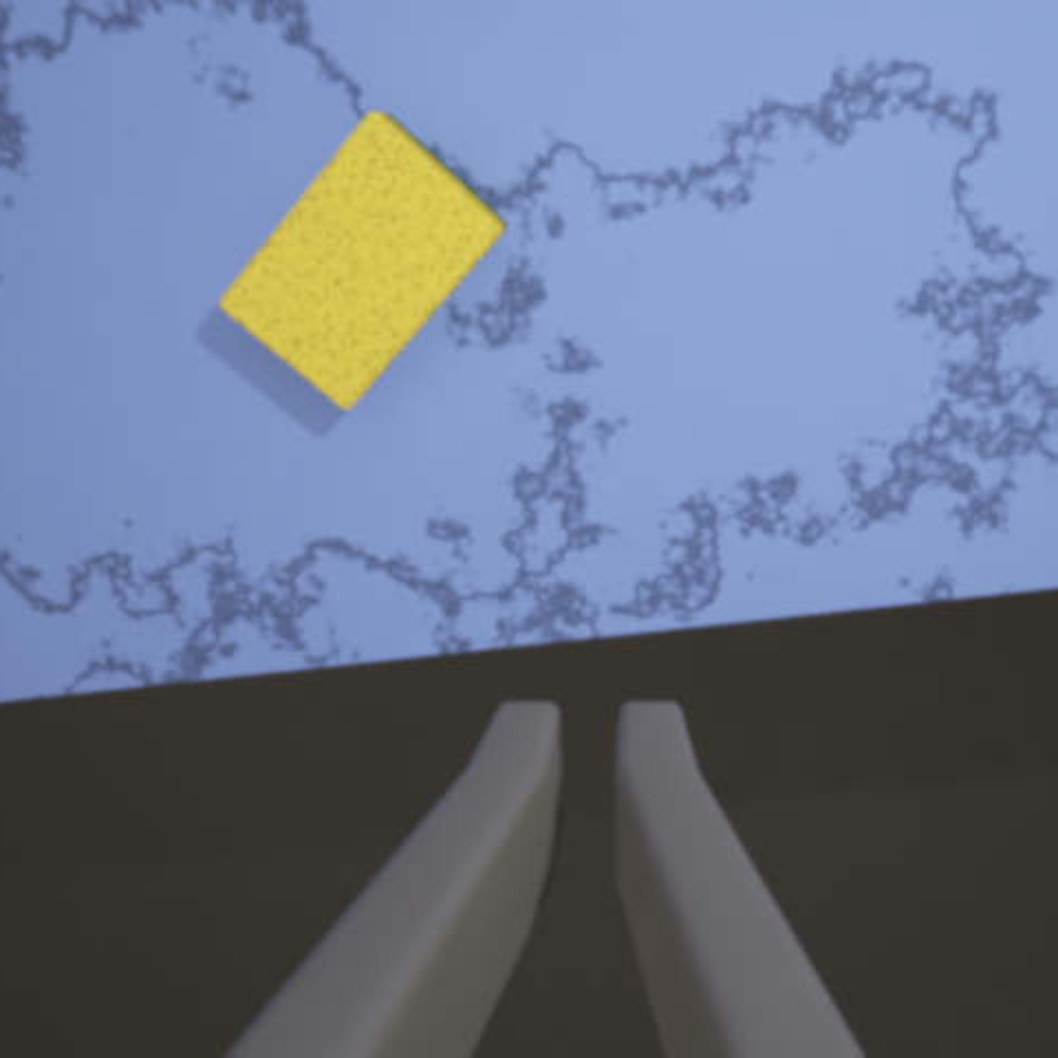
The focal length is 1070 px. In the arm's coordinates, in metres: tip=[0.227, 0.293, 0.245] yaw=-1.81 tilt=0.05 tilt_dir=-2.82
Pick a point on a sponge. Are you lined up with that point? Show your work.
Sponge: pixel (362, 261)
Going straight down, the gripper lands at: (614, 347)
Error right in the image ~ -0.098 m
Error up in the image ~ 0.040 m
Image right, in the arm's axes = (cos(yaw), sin(yaw)) = (cos(-1.81), sin(-1.81)) = (-0.237, -0.972)
Image up, in the arm's axes = (-sin(yaw), cos(yaw)) = (0.972, -0.237)
Move = error right * image right + error up * image up = -0.098 * (-0.237, -0.972) + 0.040 * (0.972, -0.237) = (0.062, 0.086) m
Target = tip + move = (0.227, 0.293) + (0.062, 0.086) = (0.289, 0.379) m
Length of the move = sqrt(0.062**2 + 0.086**2) = 0.106 m
Lined up (within 0.02 m)? 0.106 >= 0.02, so no
